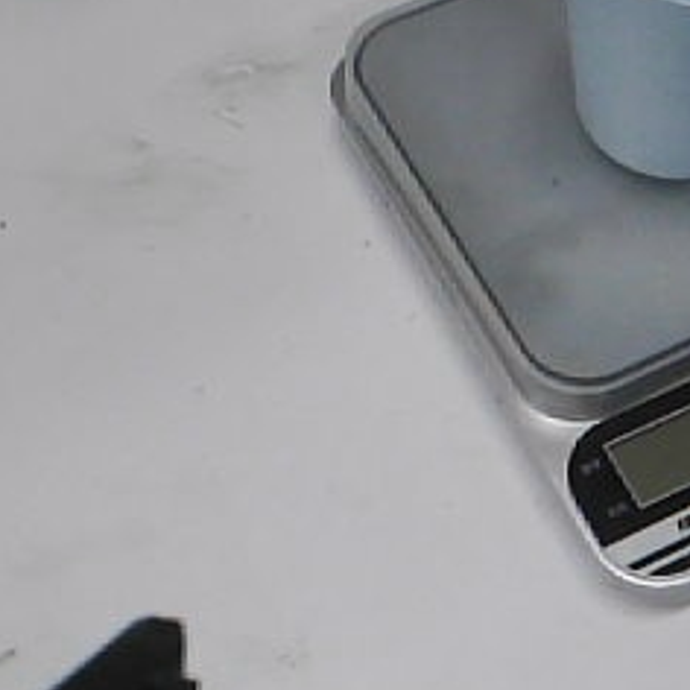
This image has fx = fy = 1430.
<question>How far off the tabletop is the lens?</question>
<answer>368 millimetres.</answer>
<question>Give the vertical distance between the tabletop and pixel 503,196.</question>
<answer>37 millimetres.</answer>
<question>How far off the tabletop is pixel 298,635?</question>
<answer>0 millimetres.</answer>
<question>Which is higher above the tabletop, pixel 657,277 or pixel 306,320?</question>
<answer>Pixel 657,277.</answer>
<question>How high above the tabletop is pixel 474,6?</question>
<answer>39 millimetres.</answer>
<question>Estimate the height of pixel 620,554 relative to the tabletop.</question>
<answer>21 millimetres.</answer>
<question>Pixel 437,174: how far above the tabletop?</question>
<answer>37 millimetres.</answer>
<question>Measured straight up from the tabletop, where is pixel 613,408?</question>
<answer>24 millimetres.</answer>
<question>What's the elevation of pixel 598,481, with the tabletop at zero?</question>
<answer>21 millimetres.</answer>
